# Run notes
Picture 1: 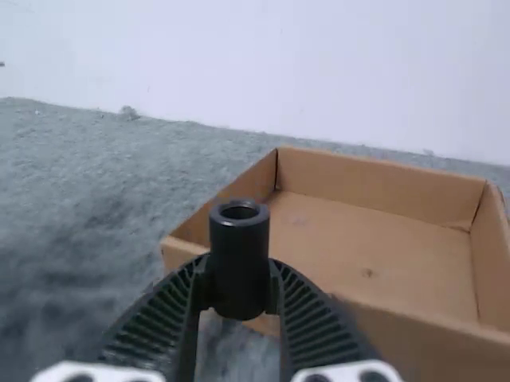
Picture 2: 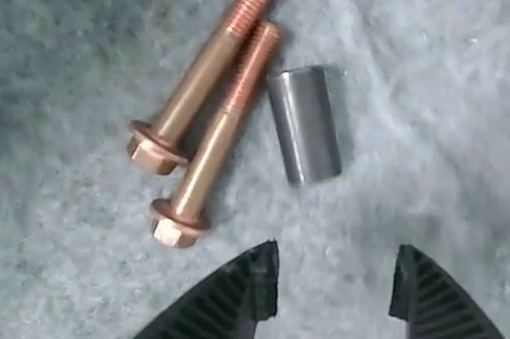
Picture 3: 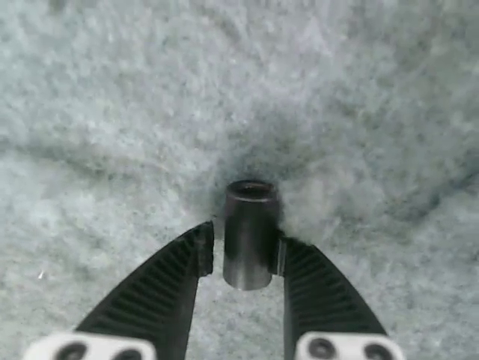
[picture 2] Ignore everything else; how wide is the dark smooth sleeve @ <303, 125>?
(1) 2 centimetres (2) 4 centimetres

(1)

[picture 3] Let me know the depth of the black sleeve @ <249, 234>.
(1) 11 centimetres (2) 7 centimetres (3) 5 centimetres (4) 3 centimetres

(1)

